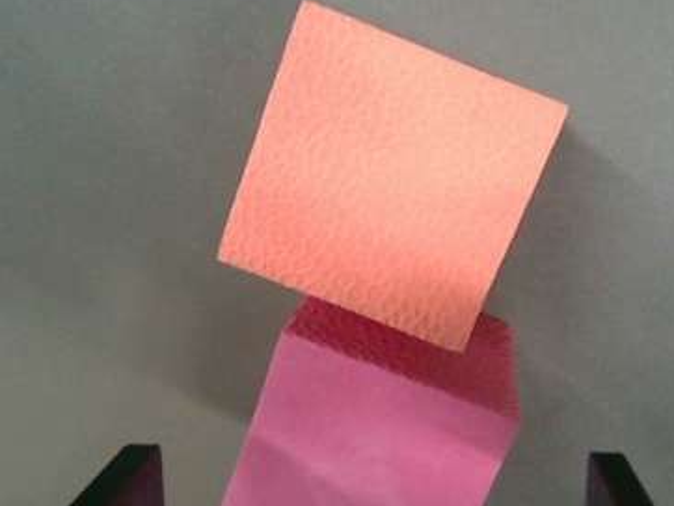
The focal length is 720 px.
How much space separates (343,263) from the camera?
160 mm

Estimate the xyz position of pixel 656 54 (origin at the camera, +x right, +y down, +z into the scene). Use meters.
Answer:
(0.090, -0.056, 0.192)

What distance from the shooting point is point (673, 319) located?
8.30 inches

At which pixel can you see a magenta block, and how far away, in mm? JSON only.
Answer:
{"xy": [369, 477], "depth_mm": 176}

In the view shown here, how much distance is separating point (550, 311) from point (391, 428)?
7.3 centimetres

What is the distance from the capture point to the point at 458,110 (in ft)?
0.481

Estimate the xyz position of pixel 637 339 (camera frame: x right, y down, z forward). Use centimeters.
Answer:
(9.3, 2.7, 21.4)

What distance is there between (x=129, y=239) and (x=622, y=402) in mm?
164

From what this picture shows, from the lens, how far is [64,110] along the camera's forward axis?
22.8 centimetres

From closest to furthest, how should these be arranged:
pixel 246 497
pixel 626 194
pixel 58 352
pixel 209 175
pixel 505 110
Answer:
1. pixel 505 110
2. pixel 246 497
3. pixel 626 194
4. pixel 209 175
5. pixel 58 352

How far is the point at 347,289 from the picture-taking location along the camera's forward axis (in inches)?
6.38

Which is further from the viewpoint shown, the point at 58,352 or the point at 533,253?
the point at 58,352

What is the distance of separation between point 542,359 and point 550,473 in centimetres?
4.0

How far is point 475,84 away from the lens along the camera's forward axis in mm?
145

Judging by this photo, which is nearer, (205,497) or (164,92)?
(164,92)

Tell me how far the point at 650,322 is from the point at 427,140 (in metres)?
0.109

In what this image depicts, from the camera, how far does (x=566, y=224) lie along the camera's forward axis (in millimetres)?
209

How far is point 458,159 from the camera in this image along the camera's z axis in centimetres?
14.9
